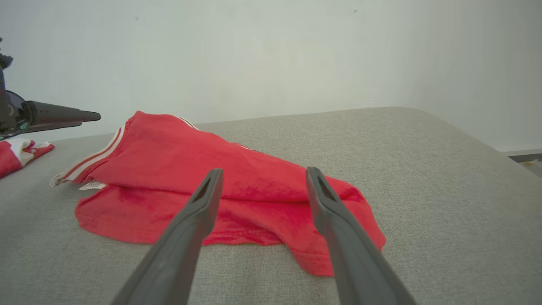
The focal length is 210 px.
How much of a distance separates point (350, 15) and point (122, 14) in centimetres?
60.3

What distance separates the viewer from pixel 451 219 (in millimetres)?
203

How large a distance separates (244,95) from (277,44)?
174 millimetres

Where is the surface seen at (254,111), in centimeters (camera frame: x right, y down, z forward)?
(-5.0, -13.0, 66.3)

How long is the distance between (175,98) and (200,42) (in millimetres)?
184

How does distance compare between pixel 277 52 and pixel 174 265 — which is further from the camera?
pixel 277 52

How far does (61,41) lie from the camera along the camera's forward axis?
1.820 ft

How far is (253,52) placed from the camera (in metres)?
0.579

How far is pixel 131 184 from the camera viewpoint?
253 millimetres

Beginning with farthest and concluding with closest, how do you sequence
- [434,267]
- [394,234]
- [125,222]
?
[125,222] > [394,234] > [434,267]

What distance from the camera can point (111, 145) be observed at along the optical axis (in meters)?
0.314

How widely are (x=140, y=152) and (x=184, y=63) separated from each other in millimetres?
401

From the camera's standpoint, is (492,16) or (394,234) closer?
(394,234)

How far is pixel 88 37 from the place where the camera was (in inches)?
21.72

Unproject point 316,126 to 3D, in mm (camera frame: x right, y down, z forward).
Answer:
(90, -48, 401)

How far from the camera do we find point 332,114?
0.464 m

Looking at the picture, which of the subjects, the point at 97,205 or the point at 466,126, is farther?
the point at 466,126

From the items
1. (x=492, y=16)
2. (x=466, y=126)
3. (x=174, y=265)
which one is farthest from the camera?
(x=466, y=126)

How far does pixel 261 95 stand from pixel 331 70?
0.219 m

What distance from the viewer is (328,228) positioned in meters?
0.079

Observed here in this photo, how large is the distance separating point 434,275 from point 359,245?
162 millimetres

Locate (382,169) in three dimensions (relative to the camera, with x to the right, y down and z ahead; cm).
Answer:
(14.9, 2.3, 27.3)

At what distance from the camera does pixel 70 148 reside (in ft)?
1.400
